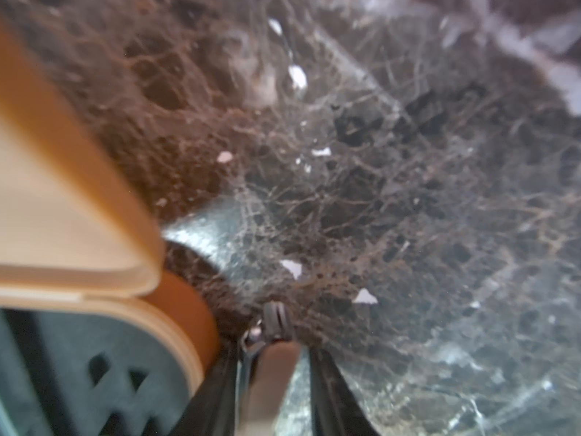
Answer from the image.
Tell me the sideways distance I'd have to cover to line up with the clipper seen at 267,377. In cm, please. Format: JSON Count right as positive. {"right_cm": -0.2}
